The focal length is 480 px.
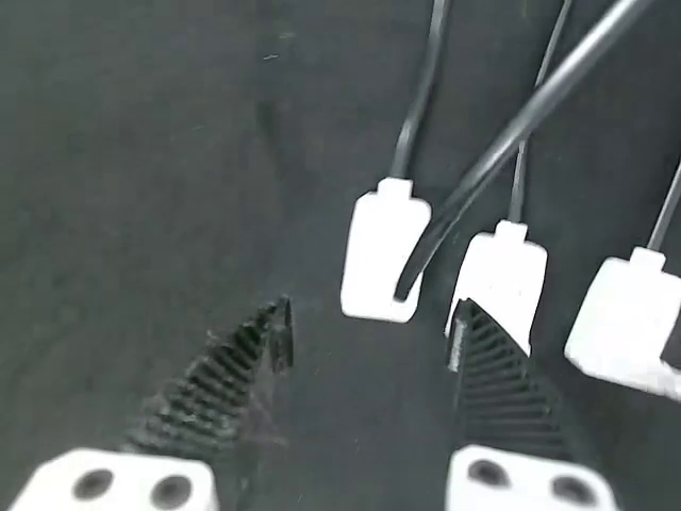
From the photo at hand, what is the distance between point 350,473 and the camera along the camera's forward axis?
23.6 centimetres

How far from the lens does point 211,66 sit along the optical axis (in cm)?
19.5

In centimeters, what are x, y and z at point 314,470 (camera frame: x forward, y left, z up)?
(23.6, 1.0, -10.8)

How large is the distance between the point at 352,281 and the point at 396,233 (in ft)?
0.09

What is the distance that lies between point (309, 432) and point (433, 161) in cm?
13.9

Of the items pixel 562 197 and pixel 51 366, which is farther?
pixel 51 366

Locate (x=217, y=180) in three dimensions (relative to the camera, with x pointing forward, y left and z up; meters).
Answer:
(0.206, 0.050, 0.029)

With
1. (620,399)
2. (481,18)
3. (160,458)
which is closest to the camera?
(160,458)

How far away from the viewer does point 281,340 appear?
4.81 inches

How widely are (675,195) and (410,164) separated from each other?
11.0 centimetres

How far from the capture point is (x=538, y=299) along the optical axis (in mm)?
215

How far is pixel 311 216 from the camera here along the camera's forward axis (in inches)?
8.20

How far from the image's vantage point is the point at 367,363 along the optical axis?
223 millimetres

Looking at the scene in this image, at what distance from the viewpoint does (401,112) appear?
198mm

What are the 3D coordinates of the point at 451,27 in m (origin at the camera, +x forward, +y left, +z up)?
(0.189, -0.046, 0.086)

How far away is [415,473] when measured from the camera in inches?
9.22

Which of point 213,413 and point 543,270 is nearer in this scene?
point 213,413

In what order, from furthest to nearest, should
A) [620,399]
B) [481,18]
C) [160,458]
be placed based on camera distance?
[620,399], [481,18], [160,458]

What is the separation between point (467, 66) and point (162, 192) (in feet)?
0.45

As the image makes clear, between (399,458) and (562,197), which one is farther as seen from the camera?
(399,458)

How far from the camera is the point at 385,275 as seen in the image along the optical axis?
7.72 inches

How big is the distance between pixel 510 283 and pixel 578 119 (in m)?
0.07

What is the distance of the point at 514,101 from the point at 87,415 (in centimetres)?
23.9
